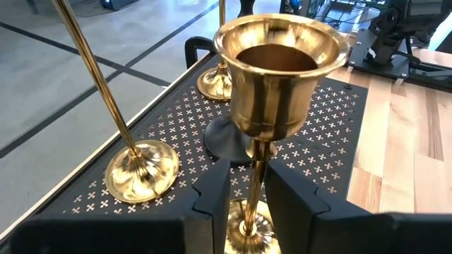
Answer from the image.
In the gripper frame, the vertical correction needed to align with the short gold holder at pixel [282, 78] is 1.8 in up.
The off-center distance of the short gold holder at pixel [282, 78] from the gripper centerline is 0.2 in right.
